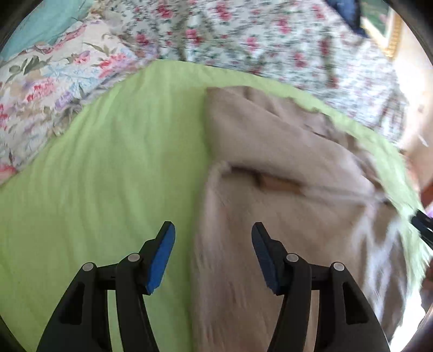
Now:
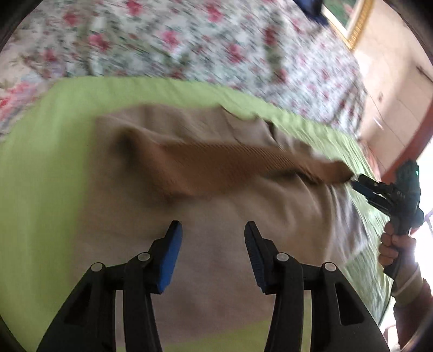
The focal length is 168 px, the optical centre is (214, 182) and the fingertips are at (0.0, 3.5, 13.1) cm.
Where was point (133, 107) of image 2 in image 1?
[233, 86]
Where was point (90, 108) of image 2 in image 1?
[194, 84]
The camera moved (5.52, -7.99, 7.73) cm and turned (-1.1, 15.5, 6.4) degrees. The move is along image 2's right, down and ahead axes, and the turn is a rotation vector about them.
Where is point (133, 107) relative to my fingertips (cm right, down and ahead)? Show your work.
In image 1: (233, 86)
Lens distortion: too large to triangulate
Estimated depth ≈ 19.0 cm
Right of the camera ≈ -10.9 cm
Down from the camera ≈ -10.0 cm
From the fingertips = (right, down, depth) − fingertips = (-10.9, -10.0, 19.0) − (0.0, 3.5, 13.1) = (-10.9, -13.5, 5.9) cm
Between the fingers? no
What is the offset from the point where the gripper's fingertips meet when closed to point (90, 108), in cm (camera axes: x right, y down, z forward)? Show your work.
In image 1: (194, 84)
Lens distortion: too large to triangulate
Estimated depth ≈ 19.0 cm
Right of the camera ≈ -19.2 cm
Down from the camera ≈ -11.4 cm
From the fingertips = (right, down, depth) − fingertips = (-19.2, -11.4, 19.0) − (0.0, 3.5, 13.1) = (-19.2, -14.9, 5.9) cm
Between the fingers? no
